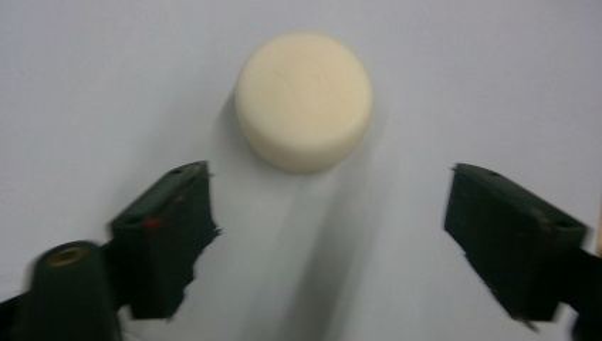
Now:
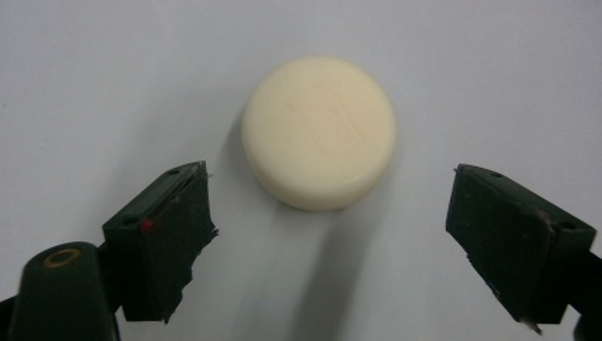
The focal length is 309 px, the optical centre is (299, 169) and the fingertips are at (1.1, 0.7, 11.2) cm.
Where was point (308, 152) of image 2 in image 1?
[293, 113]
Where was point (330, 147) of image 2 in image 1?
[312, 109]
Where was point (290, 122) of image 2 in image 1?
[279, 87]
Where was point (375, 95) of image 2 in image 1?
[356, 69]
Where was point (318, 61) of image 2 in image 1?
[307, 37]
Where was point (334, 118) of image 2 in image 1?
[318, 85]
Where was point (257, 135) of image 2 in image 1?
[249, 97]
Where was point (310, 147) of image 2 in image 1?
[295, 108]
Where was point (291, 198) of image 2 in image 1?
[282, 158]
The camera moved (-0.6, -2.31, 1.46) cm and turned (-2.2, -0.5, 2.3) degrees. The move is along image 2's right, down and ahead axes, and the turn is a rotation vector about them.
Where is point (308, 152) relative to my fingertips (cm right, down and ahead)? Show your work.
Same point in image 1: (293, 113)
Lens distortion: small
Corrected for the turn = (293, 113) rotated by (2.2, 0.5, -2.3) degrees = (293, 101)
Disparity in y = 101 - 152 = -51 px
Pixels from centre = 101 - 169 = -68 px
Depth = (focal length * move down - pixels from centre * move ahead) / disparity = (309 * (-2.31) - (-68) * 1.46) / (-51) = (-713.79 - (-99.28)) / (-51) = -614.51 / (-51) = 12.0 cm
Right of the camera = (x - centre x) * depth / focal length = (308 - 299) * 12.0 / 309 = 0.3 cm
Down from the camera = (y - centre y) * depth / focal length = (152 - 169) * 12.0 / 309 = -0.7 cm
Offset = (right, down, depth) - fingertips = (0.3, -0.7, 12.0) - (1.1, 0.7, 11.2) = (-0.8, -1.4, 0.8) cm
Would closing now pinch that exact spot? maybe
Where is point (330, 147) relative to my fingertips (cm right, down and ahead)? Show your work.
Same point in image 1: (312, 109)
Lens distortion: small
Corrected for the turn = (312, 109) rotated by (2.2, 0.5, -2.3) degrees = (312, 96)
Disparity in y = 96 - 147 = -51 px
Pixels from centre = 96 - 169 = -73 px
Depth = (focal length * move down - pixels from centre * move ahead) / disparity = (309 * (-2.31) - (-73) * 1.46) / (-51) = (-713.79 - (-106.58)) / (-51) = -607.21 / (-51) = 11.9 cm
Right of the camera = (x - centre x) * depth / focal length = (330 - 299) * 11.9 / 309 = 1.2 cm
Down from the camera = (y - centre y) * depth / focal length = (147 - 169) * 11.9 / 309 = -0.8 cm
Offset = (right, down, depth) - fingertips = (1.2, -0.8, 11.9) - (1.1, 0.7, 11.2) = (0.1, -1.5, 0.7) cm
Would closing now pinch that exact spot? maybe
